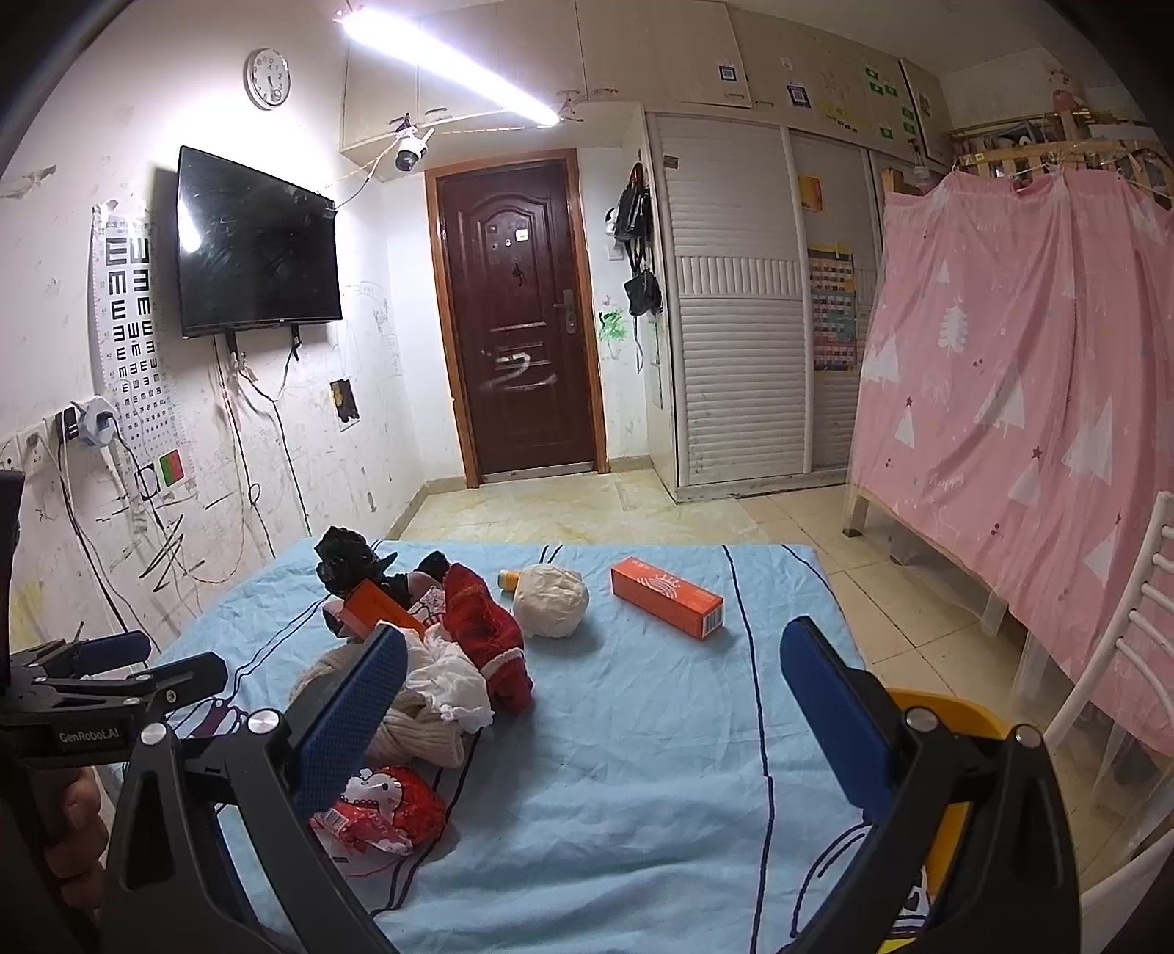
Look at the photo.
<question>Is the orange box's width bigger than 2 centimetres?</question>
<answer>Yes.</answer>
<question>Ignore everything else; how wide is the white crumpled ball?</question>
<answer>Looks like 4.9 centimetres.</answer>
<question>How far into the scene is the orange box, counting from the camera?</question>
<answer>Maybe 30.4 centimetres.</answer>
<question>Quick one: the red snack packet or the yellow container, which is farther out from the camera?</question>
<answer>Farther: the yellow container</answer>
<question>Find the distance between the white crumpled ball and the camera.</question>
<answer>Its depth is about 30.1 centimetres.</answer>
